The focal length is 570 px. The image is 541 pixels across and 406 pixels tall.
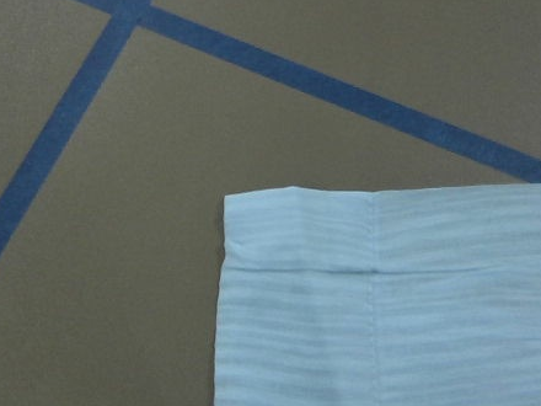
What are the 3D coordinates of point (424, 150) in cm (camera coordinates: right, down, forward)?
(5.2, -1.8, 19.7)

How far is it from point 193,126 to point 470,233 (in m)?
0.096

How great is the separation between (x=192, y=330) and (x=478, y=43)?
14.4 centimetres

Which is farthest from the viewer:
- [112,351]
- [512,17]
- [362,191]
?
[512,17]

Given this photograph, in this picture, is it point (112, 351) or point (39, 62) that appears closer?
point (112, 351)

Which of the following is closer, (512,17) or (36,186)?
(36,186)

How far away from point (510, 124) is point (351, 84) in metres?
0.056

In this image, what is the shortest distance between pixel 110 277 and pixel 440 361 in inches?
3.98

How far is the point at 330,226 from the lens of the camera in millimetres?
184

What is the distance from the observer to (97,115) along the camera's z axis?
0.188 metres

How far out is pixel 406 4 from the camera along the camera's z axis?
8.44 inches

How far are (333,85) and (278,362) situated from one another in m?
0.095

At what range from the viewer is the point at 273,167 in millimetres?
190

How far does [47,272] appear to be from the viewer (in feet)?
0.561

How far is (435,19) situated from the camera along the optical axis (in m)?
0.214

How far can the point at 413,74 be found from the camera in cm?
20.6

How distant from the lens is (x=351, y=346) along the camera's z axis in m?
0.173

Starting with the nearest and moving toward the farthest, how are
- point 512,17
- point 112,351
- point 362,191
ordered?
1. point 112,351
2. point 362,191
3. point 512,17

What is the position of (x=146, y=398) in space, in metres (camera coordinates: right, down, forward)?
(-0.035, 0.056, 0.164)

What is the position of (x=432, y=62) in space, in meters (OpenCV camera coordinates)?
(0.058, -0.051, 0.208)

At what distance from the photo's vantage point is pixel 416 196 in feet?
0.625

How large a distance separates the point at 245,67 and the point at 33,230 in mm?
90
